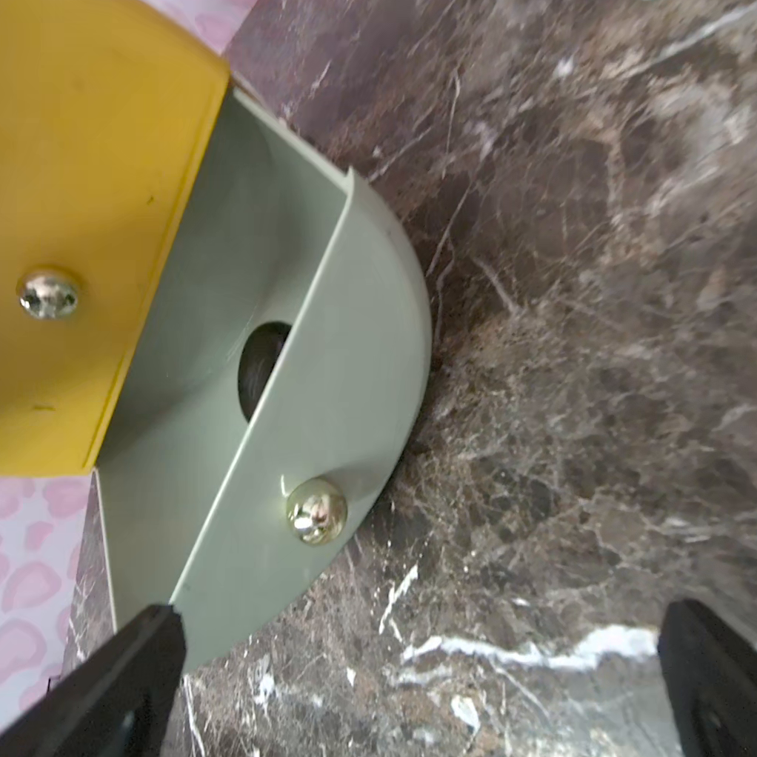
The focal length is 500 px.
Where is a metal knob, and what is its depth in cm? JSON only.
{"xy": [313, 504], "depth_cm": 18.2}
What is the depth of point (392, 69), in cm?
29.7
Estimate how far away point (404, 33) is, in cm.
29.3
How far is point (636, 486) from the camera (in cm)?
15.5
